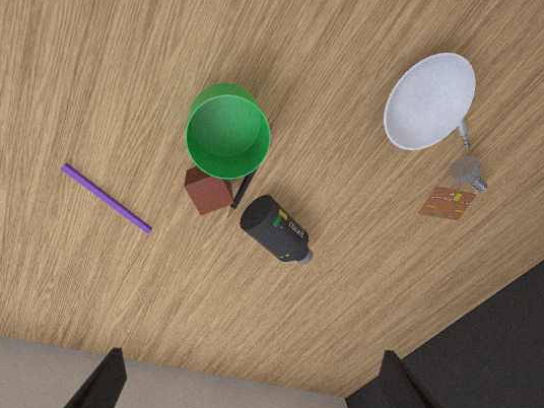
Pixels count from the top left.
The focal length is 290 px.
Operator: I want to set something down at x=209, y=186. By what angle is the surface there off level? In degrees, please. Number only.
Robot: 0
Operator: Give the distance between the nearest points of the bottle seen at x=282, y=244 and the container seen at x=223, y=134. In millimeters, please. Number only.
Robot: 67
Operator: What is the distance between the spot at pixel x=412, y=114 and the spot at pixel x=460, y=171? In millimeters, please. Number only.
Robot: 122
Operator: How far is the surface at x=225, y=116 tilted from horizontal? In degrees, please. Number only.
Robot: 0
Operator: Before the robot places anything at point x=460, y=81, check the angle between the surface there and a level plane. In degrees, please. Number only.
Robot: 54
